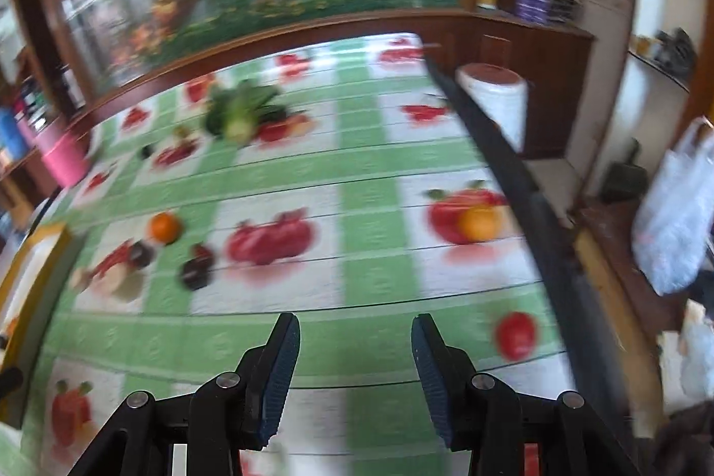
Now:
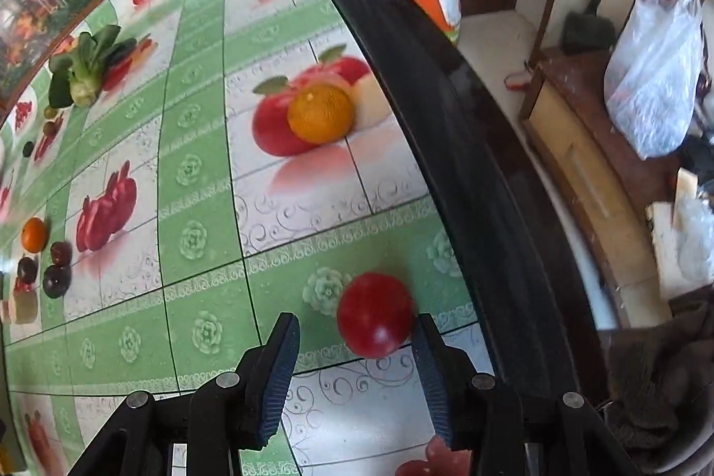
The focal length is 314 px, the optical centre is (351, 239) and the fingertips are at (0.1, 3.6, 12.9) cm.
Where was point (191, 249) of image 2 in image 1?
[378, 286]
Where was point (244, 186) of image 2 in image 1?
[422, 255]
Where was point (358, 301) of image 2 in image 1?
[507, 330]
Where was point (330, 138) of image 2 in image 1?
[487, 239]
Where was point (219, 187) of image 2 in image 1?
[403, 251]
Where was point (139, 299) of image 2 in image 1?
[316, 312]
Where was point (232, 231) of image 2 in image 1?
[415, 281]
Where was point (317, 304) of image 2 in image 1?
[474, 333]
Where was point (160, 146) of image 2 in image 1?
[341, 208]
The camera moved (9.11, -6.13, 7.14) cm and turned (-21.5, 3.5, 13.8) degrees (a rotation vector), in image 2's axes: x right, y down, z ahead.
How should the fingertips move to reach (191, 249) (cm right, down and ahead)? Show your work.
Match in image 1: (378, 286)
Lens distortion: too large to triangulate
Depth by eye ≈ 15.8 cm
Right of the camera ≈ -8.9 cm
Down from the camera ≈ 0.5 cm
From the fingertips = (right, down, depth) - fingertips = (-8.9, 0.5, 15.8) - (0.1, 3.6, 12.9) = (-9.0, -3.1, 2.9) cm
Between the fingers? no
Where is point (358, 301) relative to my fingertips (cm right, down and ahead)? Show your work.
Match in image 1: (507, 330)
Lens distortion: large, but it has little effect on this depth
Corrected for the turn = (507, 330) rotated by (21.5, -3.5, -13.8) degrees = (484, 174)
Parallax in y = 174 - 301 = -127 px
Pixels from centre = 174 - 239 = -65 px
Depth = (focal length * move down - pixels from centre * move ahead) / parallax = (314 * (-6.13) - (-65) * 7.14) / (-127) = (-1924.82 - (-464.1)) / (-127) = -1460.72 / (-127) = 11.5 cm
Right of the camera = (x - centre x) * depth / focal length = (358 - 351) * 11.5 / 314 = 0.3 cm
Down from the camera = (y - centre y) * depth / focal length = (301 - 239) * 11.5 / 314 = 2.3 cm
From the fingertips = (right, down, depth) - fingertips = (0.3, 2.3, 11.5) - (0.1, 3.6, 12.9) = (0.2, -1.3, -1.4) cm
Between the fingers? maybe
